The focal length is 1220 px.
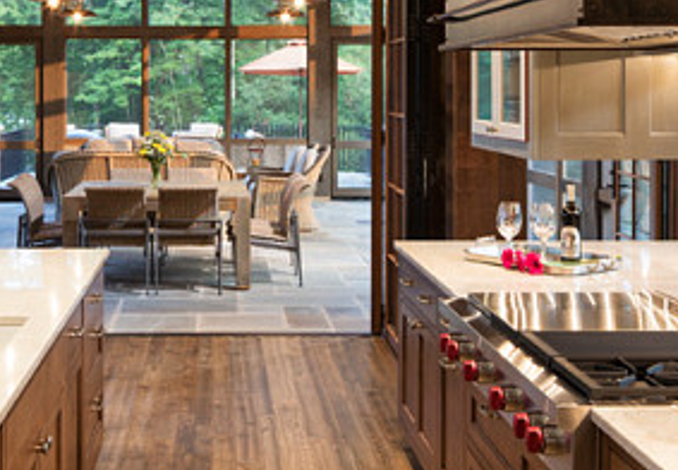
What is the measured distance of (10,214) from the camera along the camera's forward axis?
14579 millimetres

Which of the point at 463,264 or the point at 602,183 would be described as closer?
the point at 463,264

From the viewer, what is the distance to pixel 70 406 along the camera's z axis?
134 inches

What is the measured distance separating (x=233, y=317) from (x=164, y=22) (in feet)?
30.7

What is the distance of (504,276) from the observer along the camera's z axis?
390 centimetres

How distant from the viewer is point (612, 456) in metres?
2.19

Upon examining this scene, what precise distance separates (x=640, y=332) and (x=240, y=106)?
1368cm

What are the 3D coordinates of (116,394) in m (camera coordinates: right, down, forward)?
(-1.04, 0.75, 5.64)

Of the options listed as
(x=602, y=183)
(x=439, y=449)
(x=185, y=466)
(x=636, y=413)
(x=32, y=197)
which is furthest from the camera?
(x=32, y=197)

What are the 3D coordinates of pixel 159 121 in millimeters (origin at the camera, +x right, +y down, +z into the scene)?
(-2406, -1525, 16176)

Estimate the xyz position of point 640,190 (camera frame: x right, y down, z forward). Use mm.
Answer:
(1234, -182, 5191)

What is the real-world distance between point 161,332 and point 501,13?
14.6 ft

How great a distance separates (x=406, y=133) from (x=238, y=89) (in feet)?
32.6

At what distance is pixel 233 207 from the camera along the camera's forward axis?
29.2ft

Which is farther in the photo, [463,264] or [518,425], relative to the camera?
[463,264]

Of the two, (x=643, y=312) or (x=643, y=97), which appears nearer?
(x=643, y=312)

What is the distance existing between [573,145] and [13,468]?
226cm

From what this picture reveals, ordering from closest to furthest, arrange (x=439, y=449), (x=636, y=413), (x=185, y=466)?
(x=636, y=413), (x=439, y=449), (x=185, y=466)

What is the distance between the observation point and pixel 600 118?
3963mm

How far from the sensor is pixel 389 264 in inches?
277

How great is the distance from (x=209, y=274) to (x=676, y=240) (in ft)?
17.7

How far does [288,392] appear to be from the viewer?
5.80 m

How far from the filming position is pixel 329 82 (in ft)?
53.4
